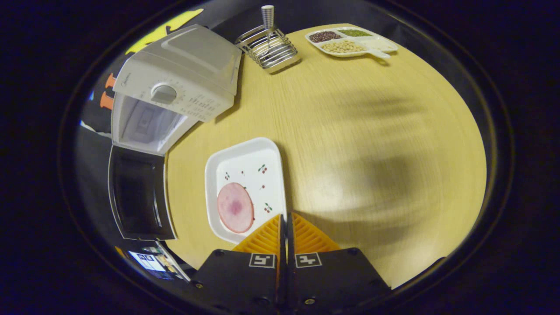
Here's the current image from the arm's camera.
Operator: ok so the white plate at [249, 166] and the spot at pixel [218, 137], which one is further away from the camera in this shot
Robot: The spot at pixel [218, 137]
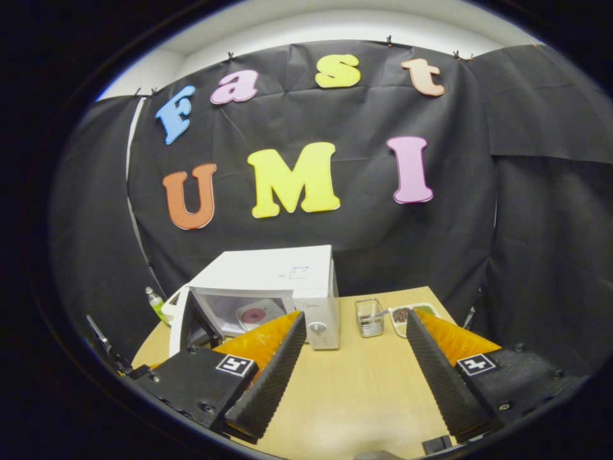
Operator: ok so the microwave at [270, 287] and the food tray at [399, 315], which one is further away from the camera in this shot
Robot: The food tray
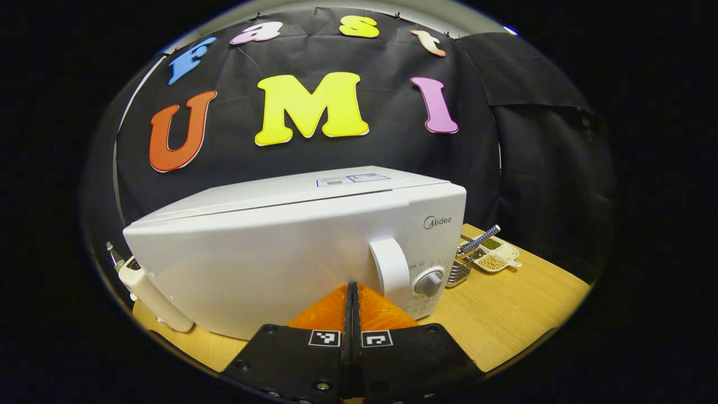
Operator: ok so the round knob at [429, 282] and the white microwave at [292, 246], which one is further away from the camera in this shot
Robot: The round knob
